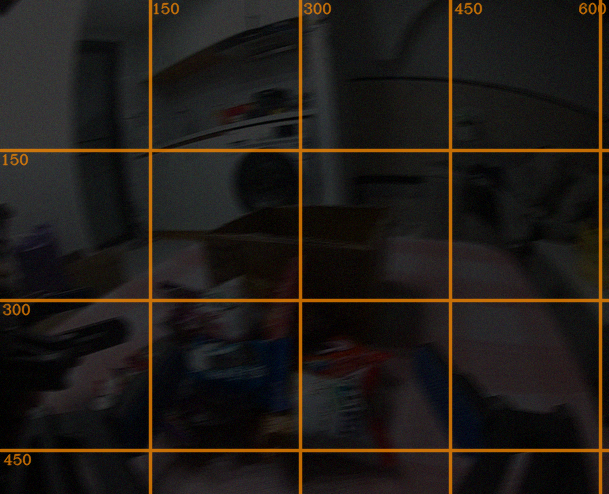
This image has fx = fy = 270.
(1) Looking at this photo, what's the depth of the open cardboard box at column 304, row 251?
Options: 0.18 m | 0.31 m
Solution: 0.31 m
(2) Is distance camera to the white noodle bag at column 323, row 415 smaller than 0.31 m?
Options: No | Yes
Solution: Yes
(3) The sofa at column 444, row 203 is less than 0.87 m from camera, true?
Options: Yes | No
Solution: No
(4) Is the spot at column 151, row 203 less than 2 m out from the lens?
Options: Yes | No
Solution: No
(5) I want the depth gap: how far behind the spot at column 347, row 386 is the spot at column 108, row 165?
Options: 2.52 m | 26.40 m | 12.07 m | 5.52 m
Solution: 2.52 m
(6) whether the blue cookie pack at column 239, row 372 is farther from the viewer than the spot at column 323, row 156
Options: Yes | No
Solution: No
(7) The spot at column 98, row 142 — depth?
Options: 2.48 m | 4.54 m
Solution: 2.48 m
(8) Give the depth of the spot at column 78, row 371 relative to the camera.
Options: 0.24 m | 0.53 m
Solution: 0.24 m
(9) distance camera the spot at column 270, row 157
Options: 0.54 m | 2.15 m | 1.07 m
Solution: 2.15 m
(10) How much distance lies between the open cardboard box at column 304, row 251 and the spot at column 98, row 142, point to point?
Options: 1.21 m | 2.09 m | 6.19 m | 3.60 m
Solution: 3.60 m
